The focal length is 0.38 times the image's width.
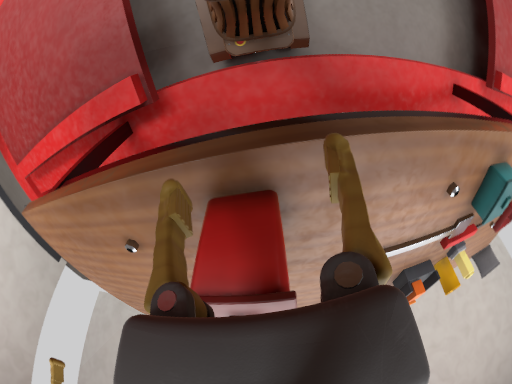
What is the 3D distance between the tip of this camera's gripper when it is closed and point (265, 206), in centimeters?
8.5

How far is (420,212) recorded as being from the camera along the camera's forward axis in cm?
27.8

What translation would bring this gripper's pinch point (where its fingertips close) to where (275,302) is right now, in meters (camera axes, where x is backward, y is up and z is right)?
(0.005, -0.096, 0.018)

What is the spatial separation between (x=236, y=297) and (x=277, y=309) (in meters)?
0.038

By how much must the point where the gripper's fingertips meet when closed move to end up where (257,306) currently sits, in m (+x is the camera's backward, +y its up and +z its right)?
(-0.002, -0.104, 0.004)

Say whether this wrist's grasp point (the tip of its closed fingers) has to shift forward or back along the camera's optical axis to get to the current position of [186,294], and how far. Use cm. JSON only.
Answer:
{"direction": "back", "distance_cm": 7.3}

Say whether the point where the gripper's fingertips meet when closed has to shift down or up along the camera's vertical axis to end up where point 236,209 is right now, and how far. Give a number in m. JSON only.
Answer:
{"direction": "down", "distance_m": 0.034}

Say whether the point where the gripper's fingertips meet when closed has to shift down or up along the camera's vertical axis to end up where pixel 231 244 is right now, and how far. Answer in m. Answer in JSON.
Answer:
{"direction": "down", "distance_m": 0.064}

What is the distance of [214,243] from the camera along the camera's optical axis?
188 millimetres

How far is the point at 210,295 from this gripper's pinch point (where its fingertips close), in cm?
10.7

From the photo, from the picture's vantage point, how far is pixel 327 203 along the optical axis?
0.840 ft

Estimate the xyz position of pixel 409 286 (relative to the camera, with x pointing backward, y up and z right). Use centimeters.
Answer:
(-40.0, -27.4, 44.4)

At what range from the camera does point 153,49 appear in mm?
762

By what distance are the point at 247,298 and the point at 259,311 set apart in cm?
2.7

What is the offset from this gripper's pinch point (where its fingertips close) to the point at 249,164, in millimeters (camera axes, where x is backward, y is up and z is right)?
(-80, 16, -4)

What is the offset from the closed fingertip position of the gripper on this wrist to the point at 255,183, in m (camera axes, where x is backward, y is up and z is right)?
(-0.098, -0.004, 0.002)

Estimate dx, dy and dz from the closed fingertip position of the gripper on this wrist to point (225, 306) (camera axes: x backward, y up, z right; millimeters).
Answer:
(-3, -105, -21)

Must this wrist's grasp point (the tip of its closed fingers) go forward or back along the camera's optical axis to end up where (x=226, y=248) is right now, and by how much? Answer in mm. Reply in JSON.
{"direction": "forward", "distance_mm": 46}

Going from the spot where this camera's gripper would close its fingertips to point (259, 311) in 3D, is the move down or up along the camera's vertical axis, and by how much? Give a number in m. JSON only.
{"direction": "down", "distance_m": 0.117}

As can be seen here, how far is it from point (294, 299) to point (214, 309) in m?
0.070
